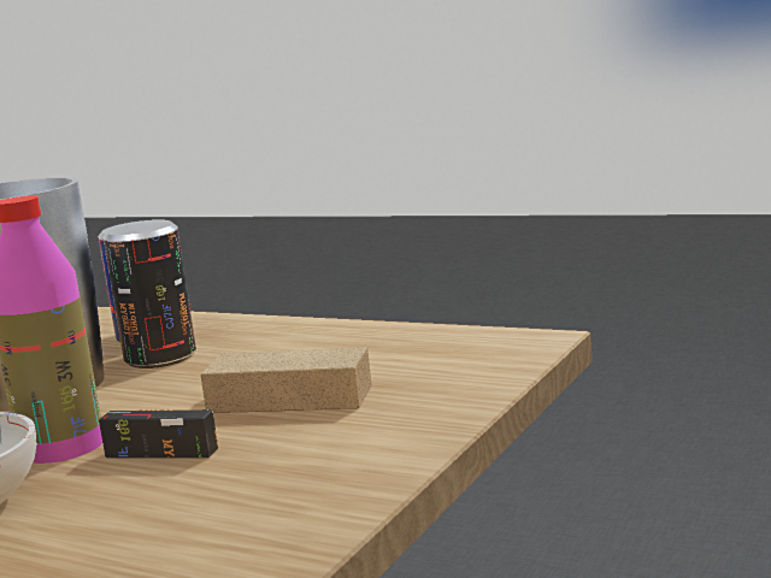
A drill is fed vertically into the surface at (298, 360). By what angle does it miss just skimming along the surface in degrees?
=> 90°
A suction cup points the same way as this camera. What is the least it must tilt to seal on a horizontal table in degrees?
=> 76°
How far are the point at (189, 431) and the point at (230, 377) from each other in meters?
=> 0.09 m
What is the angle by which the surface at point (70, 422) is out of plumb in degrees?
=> 0°
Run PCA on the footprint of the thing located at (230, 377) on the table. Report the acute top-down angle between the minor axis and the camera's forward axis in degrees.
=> 10°
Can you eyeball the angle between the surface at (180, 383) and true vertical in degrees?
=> 90°
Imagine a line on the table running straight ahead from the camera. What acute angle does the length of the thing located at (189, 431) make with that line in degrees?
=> 75°
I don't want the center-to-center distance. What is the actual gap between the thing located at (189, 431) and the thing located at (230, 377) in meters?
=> 0.07 m
